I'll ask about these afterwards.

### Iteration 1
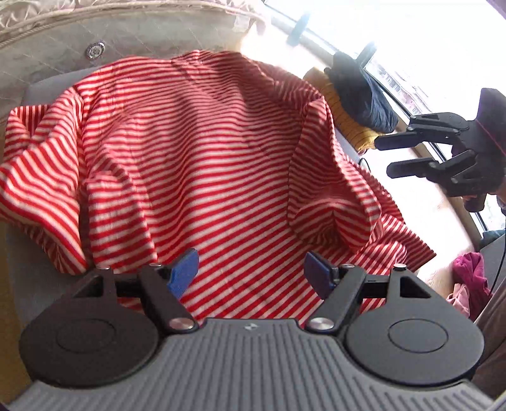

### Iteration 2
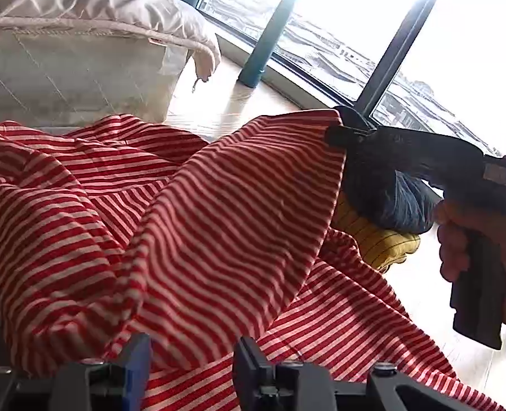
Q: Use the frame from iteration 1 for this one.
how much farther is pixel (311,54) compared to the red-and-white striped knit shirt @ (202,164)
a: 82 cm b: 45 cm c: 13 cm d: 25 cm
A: a

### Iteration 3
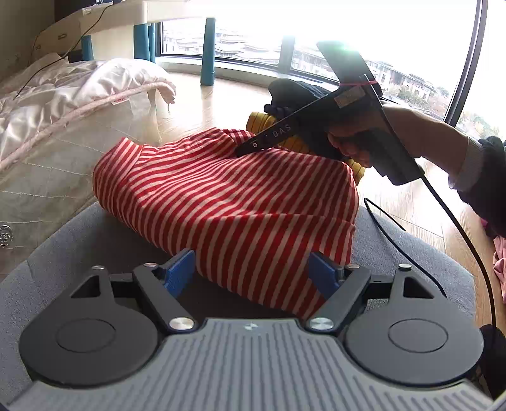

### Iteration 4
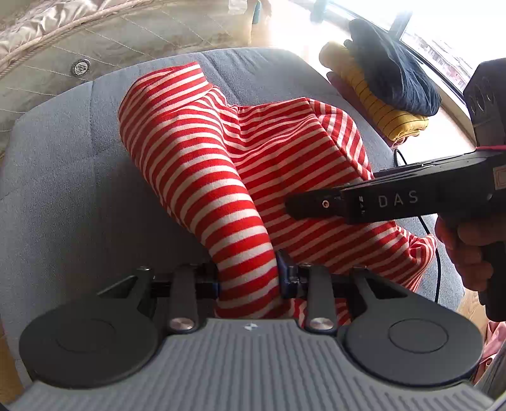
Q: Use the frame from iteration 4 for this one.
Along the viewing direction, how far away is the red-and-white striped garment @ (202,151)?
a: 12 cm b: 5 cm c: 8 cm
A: a

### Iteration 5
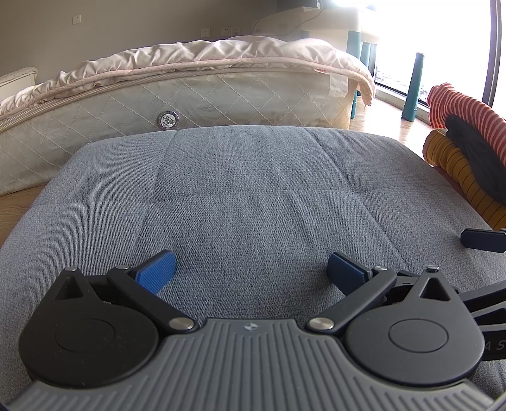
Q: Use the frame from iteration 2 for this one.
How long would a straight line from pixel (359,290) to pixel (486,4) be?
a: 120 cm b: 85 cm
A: a
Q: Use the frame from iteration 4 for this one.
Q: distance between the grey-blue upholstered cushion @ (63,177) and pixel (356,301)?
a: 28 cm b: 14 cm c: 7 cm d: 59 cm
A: a
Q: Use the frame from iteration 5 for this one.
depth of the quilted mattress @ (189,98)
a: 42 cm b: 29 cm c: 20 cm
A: a
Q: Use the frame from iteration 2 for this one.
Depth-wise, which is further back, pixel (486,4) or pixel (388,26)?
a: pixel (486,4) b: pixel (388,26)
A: b
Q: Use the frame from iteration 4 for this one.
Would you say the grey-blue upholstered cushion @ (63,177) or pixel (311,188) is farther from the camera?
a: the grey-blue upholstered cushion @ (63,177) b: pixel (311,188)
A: a
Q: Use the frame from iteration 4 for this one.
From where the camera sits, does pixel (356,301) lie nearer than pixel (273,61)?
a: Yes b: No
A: a
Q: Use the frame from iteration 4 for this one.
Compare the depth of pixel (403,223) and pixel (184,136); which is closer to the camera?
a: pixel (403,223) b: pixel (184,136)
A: b
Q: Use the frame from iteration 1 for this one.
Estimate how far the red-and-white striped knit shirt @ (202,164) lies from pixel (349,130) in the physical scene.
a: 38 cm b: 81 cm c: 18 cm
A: a
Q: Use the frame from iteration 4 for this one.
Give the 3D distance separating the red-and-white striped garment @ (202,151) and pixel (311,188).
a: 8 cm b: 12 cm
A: a
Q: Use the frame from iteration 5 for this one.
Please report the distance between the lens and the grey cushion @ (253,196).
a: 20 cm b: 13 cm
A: a
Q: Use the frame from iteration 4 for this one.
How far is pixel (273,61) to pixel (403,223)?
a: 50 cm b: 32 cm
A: b
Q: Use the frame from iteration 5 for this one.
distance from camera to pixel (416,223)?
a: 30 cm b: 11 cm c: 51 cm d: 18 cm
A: d
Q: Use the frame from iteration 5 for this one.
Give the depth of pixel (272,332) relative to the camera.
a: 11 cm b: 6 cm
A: b
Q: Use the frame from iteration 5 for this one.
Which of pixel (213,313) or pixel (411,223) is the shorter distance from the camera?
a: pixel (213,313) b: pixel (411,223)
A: a
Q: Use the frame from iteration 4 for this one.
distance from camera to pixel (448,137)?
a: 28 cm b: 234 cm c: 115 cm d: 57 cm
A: d
